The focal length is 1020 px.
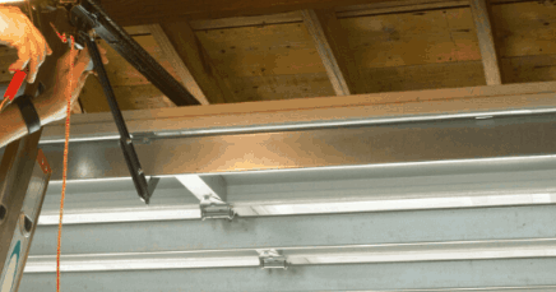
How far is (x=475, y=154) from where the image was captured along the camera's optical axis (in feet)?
8.21

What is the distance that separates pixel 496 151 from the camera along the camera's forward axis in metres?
2.49

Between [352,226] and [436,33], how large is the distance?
0.87 m

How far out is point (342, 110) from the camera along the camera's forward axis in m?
2.51

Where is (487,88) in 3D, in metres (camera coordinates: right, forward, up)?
(0.49, 2.48, 0.13)

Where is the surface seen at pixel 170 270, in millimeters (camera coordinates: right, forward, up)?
(-388, 3649, -451)

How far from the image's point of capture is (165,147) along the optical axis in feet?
8.40

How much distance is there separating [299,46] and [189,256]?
3.09 feet

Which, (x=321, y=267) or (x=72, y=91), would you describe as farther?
(x=321, y=267)

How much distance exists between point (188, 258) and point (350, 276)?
0.57 meters

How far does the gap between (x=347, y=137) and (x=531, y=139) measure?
0.43 meters

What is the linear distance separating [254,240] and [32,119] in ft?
4.46

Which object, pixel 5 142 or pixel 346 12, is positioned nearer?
pixel 5 142

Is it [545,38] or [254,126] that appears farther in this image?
[545,38]

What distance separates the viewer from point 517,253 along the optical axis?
3.40 m

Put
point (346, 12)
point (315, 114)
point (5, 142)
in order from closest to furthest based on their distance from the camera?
point (5, 142)
point (315, 114)
point (346, 12)

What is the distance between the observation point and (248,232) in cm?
323

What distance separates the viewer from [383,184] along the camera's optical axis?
9.56 feet

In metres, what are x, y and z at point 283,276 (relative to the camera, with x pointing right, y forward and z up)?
(0.02, 3.55, -0.45)

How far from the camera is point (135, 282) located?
3664mm

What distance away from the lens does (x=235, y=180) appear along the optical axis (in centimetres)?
304

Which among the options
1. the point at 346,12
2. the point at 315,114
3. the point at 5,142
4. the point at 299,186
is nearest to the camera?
the point at 5,142

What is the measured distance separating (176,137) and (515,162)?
0.94m
